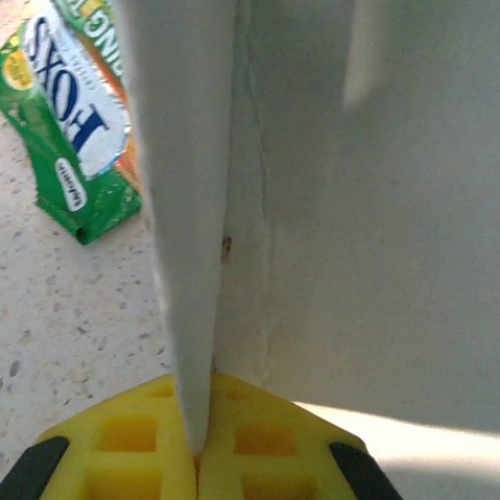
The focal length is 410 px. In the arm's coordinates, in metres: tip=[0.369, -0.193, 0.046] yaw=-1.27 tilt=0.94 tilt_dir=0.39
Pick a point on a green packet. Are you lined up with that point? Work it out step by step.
Green packet: pixel (68, 114)
Spot straight below the gripper: (213, 412)
Offset right in the picture ≈ -0.055 m
Offset up in the picture ≈ 0.109 m
Picture right, in the arm's axes = (cos(yaw), sin(yaw)) = (cos(-1.27), sin(-1.27)) = (0.296, -0.955)
Picture up, in the arm's axes = (-sin(yaw), cos(yaw)) = (0.955, 0.296)
Move = offset right · picture right + offset up · picture up = -0.055 · (0.296, -0.955) + 0.109 · (0.955, 0.296) = (0.088, 0.085) m
New position = tip + move = (0.369, -0.193) + (0.088, 0.085) = (0.457, -0.108) m
Distance to move = √(0.088² + 0.085²) = 0.122 m
Lined up (within 0.02 m)? 0.122 ≥ 0.02, so no
